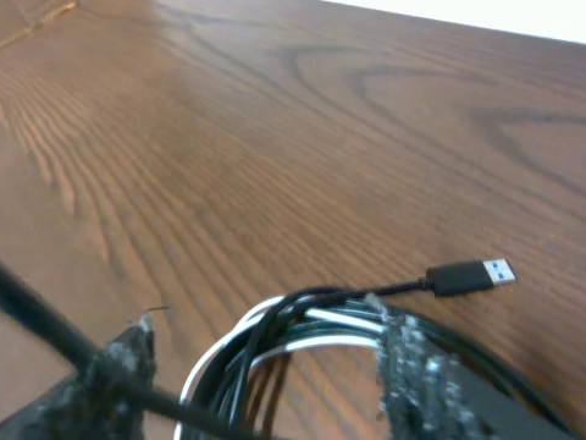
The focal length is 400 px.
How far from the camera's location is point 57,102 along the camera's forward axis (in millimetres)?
444

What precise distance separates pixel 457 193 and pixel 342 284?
0.090 metres

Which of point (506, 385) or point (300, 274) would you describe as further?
point (300, 274)

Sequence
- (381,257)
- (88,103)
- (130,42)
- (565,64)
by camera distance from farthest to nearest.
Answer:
(130,42) → (88,103) → (565,64) → (381,257)

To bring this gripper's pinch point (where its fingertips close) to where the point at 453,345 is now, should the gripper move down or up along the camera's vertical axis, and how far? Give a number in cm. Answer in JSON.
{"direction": "down", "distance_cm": 2.3}

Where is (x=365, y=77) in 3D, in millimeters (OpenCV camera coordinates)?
(60, -120, 339)

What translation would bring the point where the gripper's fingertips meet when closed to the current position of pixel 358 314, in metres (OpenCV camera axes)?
(0.042, 0.014, 0.111)

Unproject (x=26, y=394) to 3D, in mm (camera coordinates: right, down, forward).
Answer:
(-158, 103, 219)

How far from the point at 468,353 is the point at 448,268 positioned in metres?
0.046

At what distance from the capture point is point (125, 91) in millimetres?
420

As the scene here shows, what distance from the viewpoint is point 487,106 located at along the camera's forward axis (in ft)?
0.942

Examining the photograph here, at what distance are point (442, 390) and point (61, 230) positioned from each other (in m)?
0.314

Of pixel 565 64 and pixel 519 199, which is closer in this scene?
pixel 519 199

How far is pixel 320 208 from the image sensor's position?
0.858 feet

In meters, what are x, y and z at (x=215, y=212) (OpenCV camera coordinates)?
(-0.056, -0.006, 0.279)

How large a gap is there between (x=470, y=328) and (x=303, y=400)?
0.087m

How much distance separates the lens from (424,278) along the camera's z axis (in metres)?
0.218

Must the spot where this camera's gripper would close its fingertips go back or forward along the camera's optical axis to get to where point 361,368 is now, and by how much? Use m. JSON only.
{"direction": "forward", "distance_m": 0.101}

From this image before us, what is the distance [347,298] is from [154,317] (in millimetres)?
116

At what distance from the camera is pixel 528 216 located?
228 mm

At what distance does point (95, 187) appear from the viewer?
0.326 m

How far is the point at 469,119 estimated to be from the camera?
0.932 ft

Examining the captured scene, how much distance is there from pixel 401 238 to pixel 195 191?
152 millimetres

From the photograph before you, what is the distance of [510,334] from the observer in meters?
0.193

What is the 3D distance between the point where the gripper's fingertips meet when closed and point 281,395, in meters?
0.112

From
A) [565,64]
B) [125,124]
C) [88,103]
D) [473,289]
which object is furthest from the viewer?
[88,103]

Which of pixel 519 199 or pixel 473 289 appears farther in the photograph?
pixel 519 199
